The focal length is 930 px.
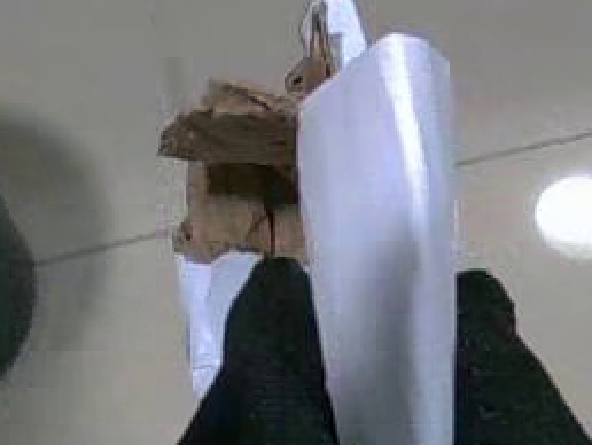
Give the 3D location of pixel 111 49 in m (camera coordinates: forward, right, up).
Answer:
(0.805, -0.160, 0.150)

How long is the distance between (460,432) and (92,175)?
71.7cm

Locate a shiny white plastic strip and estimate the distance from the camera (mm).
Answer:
(382, 290), 69 mm

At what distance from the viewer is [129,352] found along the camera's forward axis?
0.705m

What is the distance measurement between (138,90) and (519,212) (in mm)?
334

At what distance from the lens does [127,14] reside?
32.16 inches

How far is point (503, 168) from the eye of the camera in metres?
0.756

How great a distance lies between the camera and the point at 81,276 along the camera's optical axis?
2.388 feet

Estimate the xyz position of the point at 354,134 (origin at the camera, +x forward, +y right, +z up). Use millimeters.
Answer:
(72, 5, 7)

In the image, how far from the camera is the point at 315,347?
0.243 ft

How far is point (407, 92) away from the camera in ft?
0.231

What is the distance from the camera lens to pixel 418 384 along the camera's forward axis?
67 mm

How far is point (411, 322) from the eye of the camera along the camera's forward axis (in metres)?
0.067
